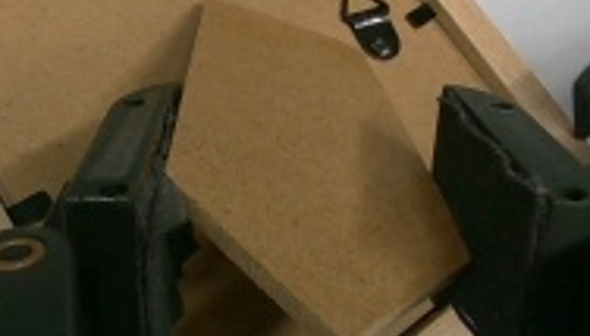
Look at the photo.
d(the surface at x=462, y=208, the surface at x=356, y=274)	2 centimeters
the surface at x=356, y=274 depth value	8 centimeters
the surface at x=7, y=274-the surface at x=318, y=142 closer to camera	The surface at x=7, y=274
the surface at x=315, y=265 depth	8 centimeters
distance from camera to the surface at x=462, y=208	9 centimeters
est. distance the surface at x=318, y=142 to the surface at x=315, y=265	2 centimeters
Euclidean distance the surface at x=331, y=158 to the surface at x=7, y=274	5 centimeters
